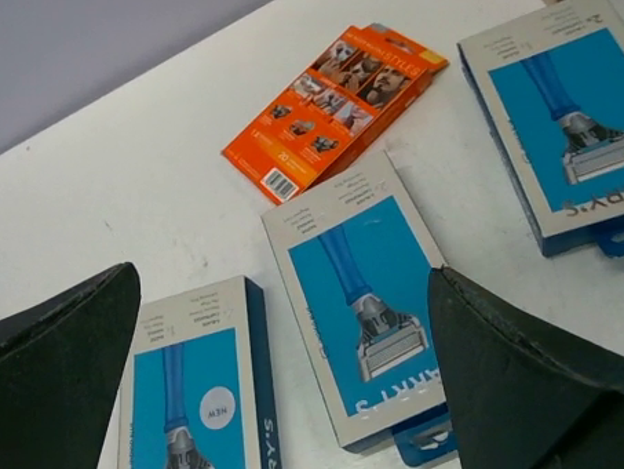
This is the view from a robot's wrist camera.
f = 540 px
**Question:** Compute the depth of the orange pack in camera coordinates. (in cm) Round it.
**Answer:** Maybe 47 cm.

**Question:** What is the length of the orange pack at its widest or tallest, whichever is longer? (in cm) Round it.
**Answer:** Somewhere around 19 cm.

